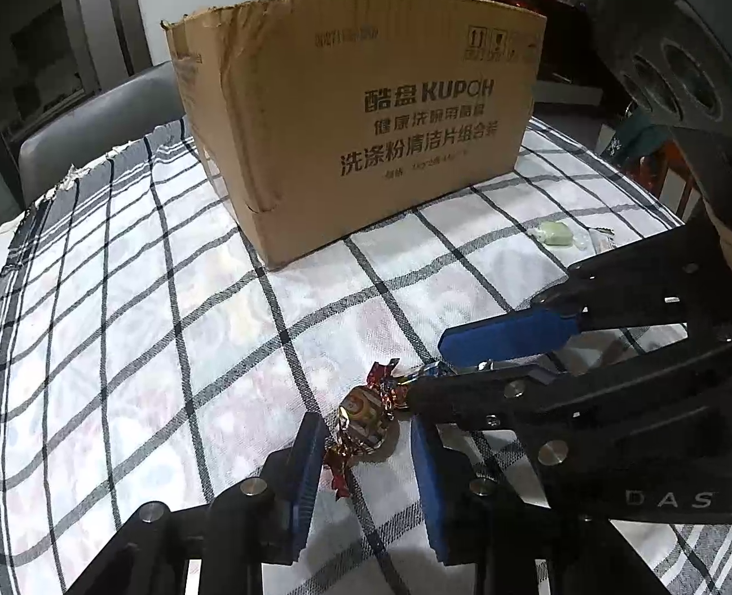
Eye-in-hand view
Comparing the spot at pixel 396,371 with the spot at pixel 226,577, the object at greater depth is the spot at pixel 396,371.
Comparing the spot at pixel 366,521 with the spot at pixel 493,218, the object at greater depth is the spot at pixel 493,218.
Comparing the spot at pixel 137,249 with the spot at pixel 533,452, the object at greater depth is the spot at pixel 137,249.
